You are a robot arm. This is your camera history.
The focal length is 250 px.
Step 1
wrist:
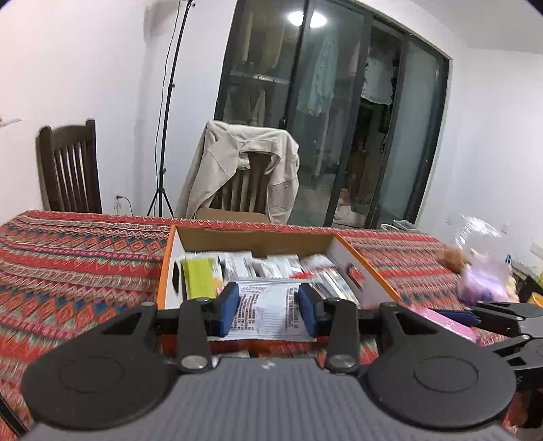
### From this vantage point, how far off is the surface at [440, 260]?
Approx. 632 millimeters

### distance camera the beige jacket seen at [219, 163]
Approx. 1188 millimeters

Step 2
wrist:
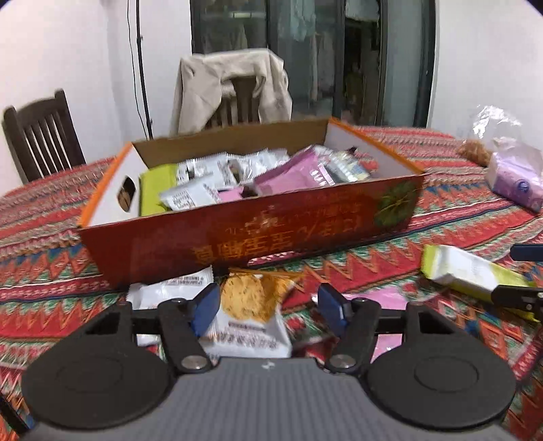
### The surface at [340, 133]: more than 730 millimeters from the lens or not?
No

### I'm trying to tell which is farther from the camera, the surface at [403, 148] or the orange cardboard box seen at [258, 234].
The surface at [403, 148]

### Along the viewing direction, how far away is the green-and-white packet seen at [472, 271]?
Approx. 175 millimeters

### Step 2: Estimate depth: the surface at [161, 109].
Approx. 1498 millimeters

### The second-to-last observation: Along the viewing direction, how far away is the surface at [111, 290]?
Approx. 329 millimeters

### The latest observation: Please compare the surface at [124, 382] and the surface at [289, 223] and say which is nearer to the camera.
The surface at [124, 382]

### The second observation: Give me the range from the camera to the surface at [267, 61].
Approx. 994 millimeters

